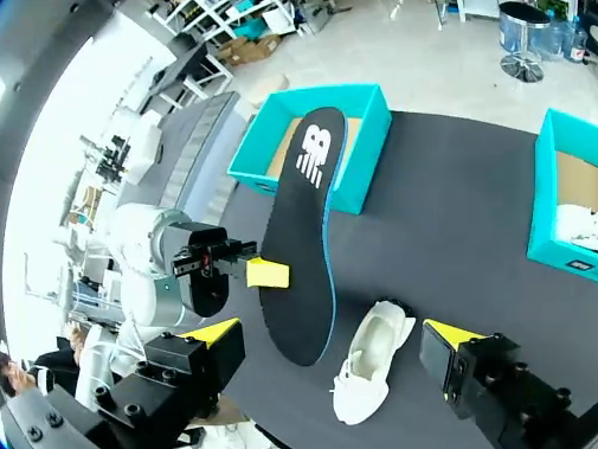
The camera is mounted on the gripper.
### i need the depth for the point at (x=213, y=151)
1234 mm

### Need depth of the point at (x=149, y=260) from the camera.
300 mm

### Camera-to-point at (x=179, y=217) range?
332 mm

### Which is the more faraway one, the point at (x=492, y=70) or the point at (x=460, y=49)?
the point at (x=460, y=49)

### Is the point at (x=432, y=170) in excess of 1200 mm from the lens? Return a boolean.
false

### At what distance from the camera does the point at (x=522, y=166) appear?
385 mm

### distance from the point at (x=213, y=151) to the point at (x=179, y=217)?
1019 mm

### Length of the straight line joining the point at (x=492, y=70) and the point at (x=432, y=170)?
1692 mm

